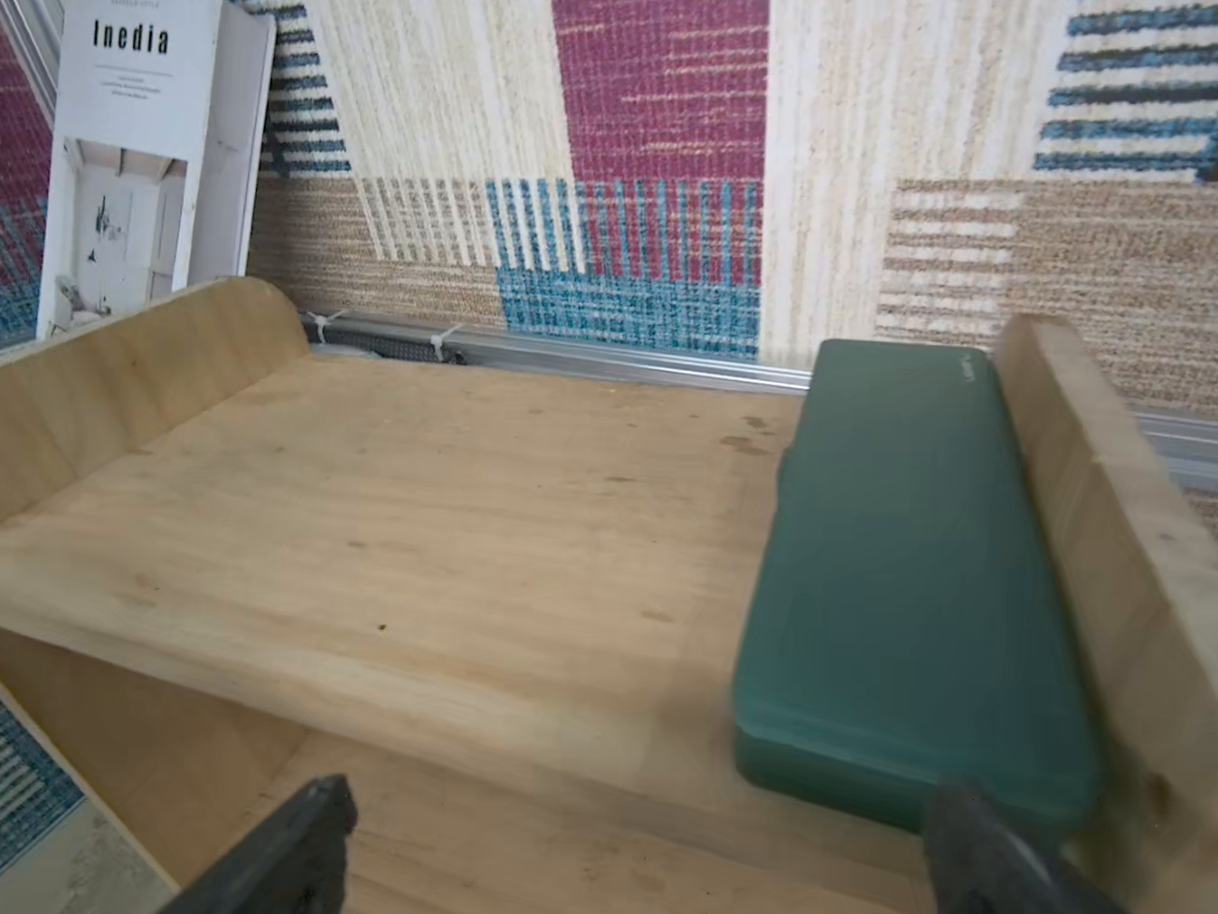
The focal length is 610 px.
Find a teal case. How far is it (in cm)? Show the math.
Position in the image: (904, 680)
Edges: (759, 576), (1060, 597)
Apparent span = √((1060 - 759)² + (597 - 576)²) = 302 px
Physical span ≈ 7.2 cm
Distance from the camera = focal length × physical span / apparent span = 610 × 7.2 / 302 = 14.5 cm
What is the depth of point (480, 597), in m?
0.196
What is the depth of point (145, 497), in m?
0.254
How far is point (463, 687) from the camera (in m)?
0.168
